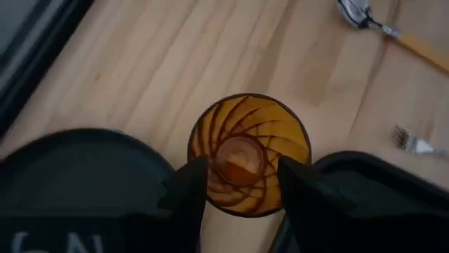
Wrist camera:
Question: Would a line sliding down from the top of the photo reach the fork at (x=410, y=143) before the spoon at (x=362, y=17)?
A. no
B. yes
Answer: A. no

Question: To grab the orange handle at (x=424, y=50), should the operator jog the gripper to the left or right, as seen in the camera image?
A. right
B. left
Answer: A. right

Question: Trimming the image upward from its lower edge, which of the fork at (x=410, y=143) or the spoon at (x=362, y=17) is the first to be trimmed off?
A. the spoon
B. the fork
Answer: B. the fork

